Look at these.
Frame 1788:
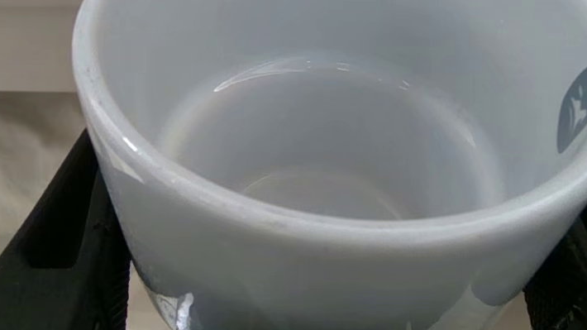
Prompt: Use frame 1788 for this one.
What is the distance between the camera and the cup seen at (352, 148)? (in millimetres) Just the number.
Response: 138

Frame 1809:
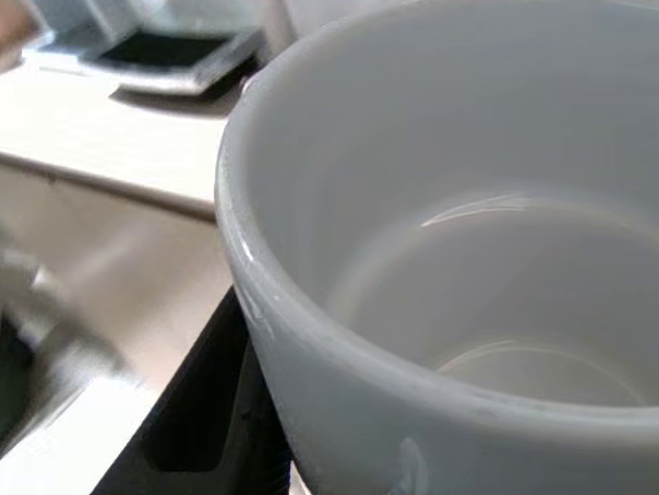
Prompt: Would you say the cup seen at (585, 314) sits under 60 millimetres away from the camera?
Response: no

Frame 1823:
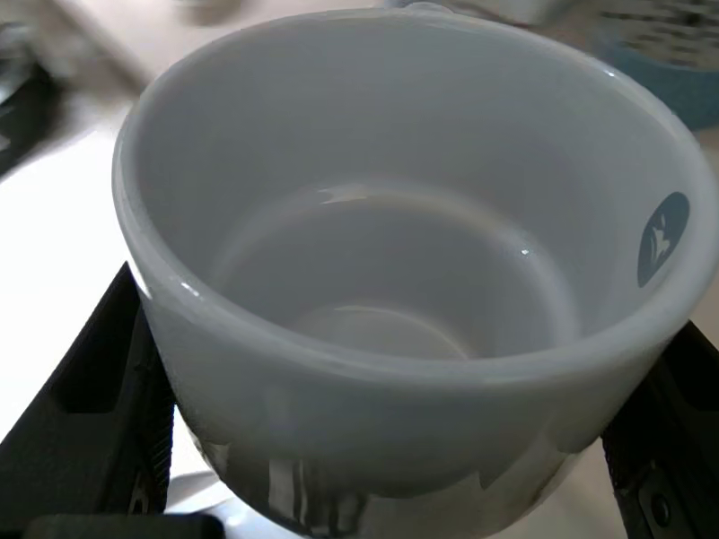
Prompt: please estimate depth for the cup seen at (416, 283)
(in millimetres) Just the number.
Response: 137

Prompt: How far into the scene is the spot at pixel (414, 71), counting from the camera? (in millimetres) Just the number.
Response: 119

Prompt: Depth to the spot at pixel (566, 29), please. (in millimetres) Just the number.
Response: 495

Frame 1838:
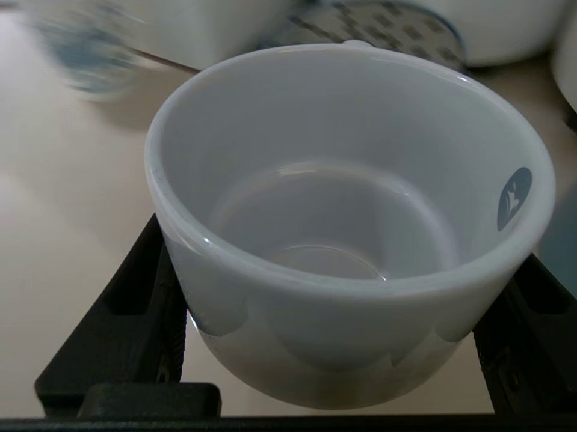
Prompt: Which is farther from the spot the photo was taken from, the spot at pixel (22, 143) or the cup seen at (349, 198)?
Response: spot at pixel (22, 143)

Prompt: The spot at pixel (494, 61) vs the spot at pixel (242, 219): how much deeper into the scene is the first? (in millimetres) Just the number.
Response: 149

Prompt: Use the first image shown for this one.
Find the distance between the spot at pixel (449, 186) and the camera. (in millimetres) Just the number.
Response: 125

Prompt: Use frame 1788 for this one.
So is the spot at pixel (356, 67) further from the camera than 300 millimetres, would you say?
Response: no

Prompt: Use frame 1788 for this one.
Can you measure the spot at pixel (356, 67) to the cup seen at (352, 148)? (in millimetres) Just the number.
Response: 21

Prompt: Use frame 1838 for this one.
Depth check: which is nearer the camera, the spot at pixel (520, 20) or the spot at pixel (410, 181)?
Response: spot at pixel (410, 181)

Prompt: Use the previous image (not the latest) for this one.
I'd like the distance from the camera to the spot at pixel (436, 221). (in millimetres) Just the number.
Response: 134

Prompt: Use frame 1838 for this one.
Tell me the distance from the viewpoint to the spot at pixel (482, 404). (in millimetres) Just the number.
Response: 165

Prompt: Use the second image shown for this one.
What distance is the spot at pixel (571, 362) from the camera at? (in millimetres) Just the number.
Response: 130

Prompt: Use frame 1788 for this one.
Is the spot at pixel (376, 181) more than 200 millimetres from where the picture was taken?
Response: no

